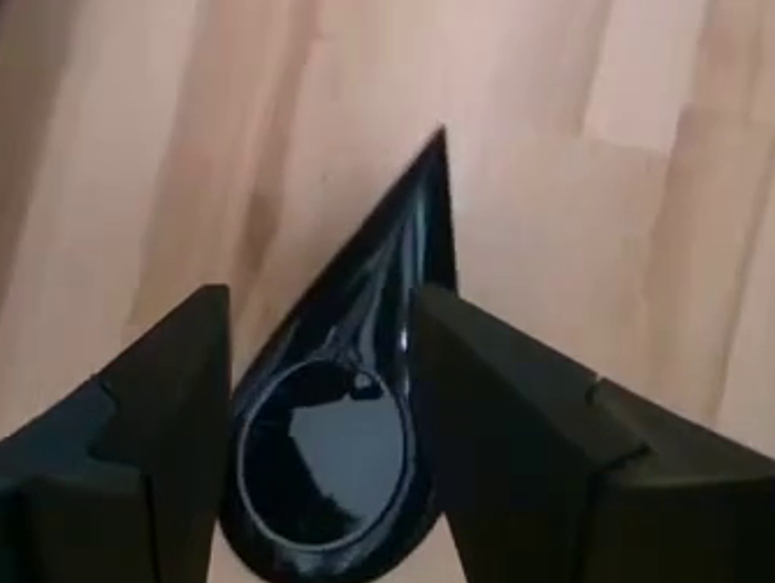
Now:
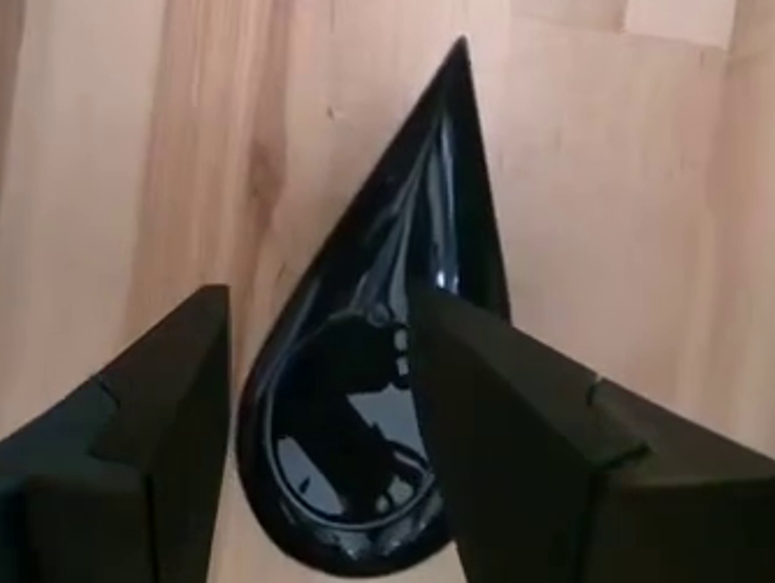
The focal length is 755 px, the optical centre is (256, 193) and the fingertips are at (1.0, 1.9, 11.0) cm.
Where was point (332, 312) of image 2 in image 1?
[309, 350]
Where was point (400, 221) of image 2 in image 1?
[374, 279]
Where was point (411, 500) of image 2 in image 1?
[365, 525]
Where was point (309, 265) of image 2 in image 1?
[292, 307]
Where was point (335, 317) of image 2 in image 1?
[310, 355]
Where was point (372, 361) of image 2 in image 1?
[341, 396]
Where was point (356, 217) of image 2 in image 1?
[337, 270]
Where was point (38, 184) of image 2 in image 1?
[61, 206]
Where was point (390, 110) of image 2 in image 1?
[375, 180]
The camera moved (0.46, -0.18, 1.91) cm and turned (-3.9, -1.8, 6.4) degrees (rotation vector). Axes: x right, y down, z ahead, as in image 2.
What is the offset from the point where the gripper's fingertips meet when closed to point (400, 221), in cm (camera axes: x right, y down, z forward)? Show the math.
Match in image 1: (374, 279)
Lens distortion: small
Corrected for the turn = (374, 279) rotated by (3.9, 1.8, -6.4) degrees = (404, 213)
Parallax in y = 213 − 221 = -8 px, too small to triangulate
Depth ≈ 12.3 cm
Right of the camera = (x − centre x) × depth ÷ focal length = (400 − 256) × 12.3 ÷ 755 = 2.3 cm
Down from the camera = (y − centre y) × depth ÷ focal length = (221 − 193) × 12.3 ÷ 755 = 0.5 cm
Offset = (right, down, depth) − fingertips = (2.3, 0.5, 12.3) − (1.0, 1.9, 11.0) = (1.3, -1.4, 1.3) cm
Between the fingers? no
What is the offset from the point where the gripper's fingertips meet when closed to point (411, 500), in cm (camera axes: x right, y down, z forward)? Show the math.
Match in image 1: (365, 525)
Lens distortion: small
Corrected for the turn = (365, 525) rotated by (3.9, 1.8, -6.4) degrees = (419, 452)
Parallax in y = 452 − 500 = -48 px
Pixels from centre = 452 − 193 = 259 px
Depth = (focal length × move down − pixels from centre × move ahead) ÷ parallax = (755 × (-0.18) − 259 × 1.91) ÷ (-48) = (-135.9 − 494.69) ÷ (-48) = -630.59 ÷ (-48) = 13.1 cm
Right of the camera = (x − centre x) × depth ÷ focal length = (411 − 256) × 13.1 ÷ 755 = 2.7 cm
Down from the camera = (y − centre y) × depth ÷ focal length = (500 − 193) × 13.1 ÷ 755 = 5.3 cm
Offset = (right, down, depth) − fingertips = (2.7, 5.3, 13.1) − (1.0, 1.9, 11.0) = (1.7, 3.4, 2.1) cm
Between the fingers? no
